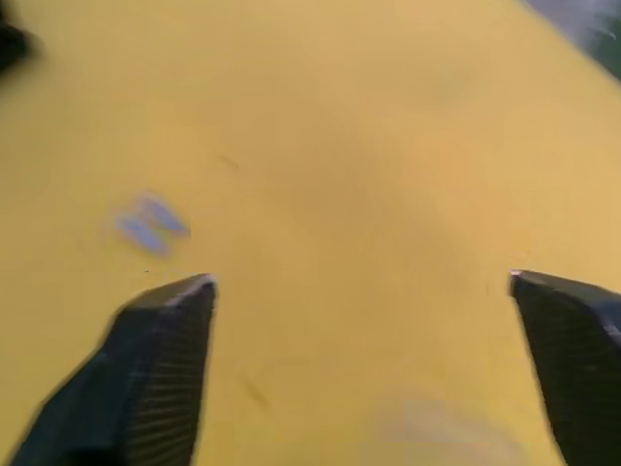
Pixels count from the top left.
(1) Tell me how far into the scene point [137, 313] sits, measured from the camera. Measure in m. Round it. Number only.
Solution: 0.08
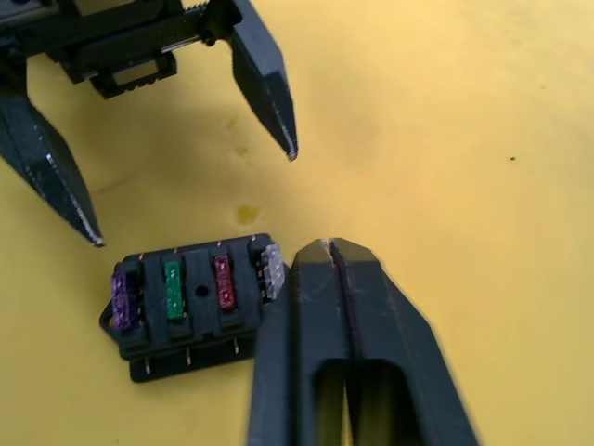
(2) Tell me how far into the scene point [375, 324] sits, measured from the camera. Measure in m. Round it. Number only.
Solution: 0.07
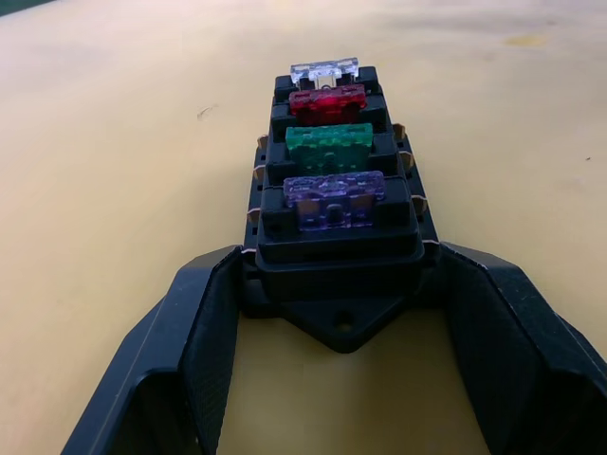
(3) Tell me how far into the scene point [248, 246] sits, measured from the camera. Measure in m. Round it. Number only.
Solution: 0.10
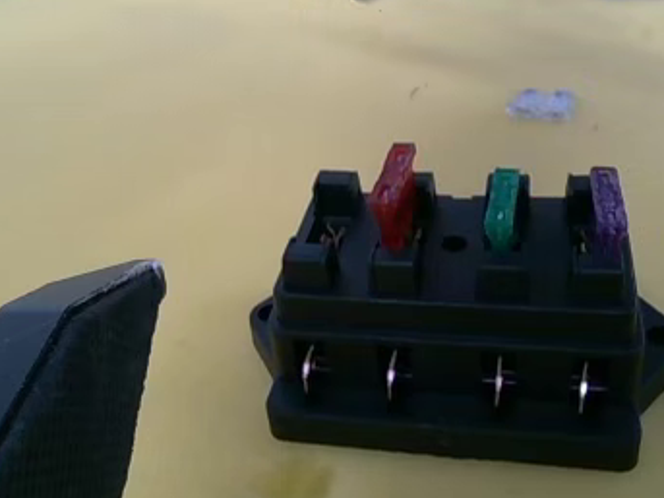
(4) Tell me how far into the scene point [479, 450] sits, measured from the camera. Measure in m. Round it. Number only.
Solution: 0.14
